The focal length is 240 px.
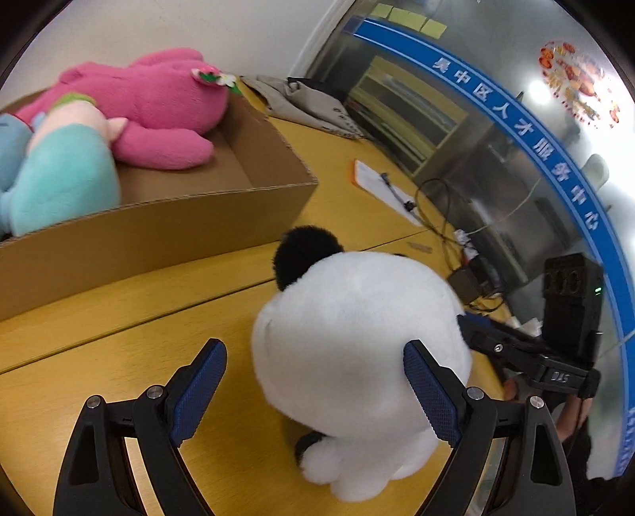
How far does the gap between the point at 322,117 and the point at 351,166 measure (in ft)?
0.66

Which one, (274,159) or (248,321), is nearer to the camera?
(248,321)

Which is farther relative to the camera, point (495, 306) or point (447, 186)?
point (447, 186)

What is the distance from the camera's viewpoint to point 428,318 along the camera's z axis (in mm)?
113

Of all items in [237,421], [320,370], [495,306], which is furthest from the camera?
[495,306]

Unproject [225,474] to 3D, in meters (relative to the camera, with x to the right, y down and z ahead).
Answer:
(-0.060, 0.135, 0.115)

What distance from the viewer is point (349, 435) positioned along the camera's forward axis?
0.351 feet

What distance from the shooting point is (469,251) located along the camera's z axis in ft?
1.77

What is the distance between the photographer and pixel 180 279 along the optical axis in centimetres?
18.2

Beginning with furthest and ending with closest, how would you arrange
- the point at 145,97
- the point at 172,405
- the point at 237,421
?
the point at 145,97 > the point at 237,421 > the point at 172,405

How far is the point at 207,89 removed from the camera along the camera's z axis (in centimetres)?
21.0

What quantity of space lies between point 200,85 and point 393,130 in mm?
677

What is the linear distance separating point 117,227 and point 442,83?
850 mm

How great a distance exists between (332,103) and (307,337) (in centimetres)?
76.8

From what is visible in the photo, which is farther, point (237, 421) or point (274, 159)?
point (274, 159)

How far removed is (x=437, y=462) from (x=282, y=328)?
246 millimetres

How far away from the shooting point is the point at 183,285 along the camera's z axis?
7.13 inches

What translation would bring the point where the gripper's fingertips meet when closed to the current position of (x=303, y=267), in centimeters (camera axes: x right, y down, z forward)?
(-0.6, -3.9, 2.0)

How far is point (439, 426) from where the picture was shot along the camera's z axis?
66 millimetres

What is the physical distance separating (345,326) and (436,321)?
49mm

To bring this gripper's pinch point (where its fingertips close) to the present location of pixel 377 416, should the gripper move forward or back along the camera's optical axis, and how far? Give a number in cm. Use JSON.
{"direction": "back", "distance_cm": 3.2}

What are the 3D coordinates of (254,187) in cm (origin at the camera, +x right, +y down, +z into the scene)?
(-7.5, -10.9, 28.8)

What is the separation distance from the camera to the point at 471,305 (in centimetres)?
40.6

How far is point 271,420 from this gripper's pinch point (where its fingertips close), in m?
0.08

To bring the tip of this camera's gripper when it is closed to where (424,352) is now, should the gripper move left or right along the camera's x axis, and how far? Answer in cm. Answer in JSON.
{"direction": "right", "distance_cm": 4.8}

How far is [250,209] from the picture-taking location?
181mm

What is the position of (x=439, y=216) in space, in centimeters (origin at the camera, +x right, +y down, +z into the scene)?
(36.0, -16.4, 61.7)
